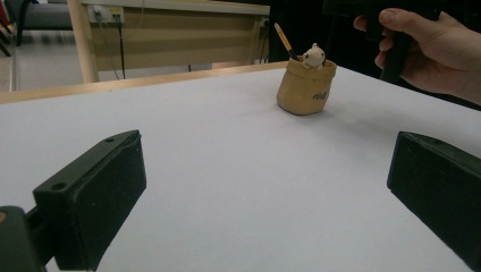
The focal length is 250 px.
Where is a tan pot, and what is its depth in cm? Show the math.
Pixel: (303, 93)
Endpoints: (283, 78), (328, 93)
Size in the image = sqrt((328 - 283)^2 + (93 - 78)^2) = 47 px
Actual size ≈ 7.4 cm
Depth = focal length * actual size / size in the image = 250 * 7.4 / 47 = 39.4 cm
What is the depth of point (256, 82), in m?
0.505
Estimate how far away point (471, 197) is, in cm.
7.0
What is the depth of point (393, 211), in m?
0.229
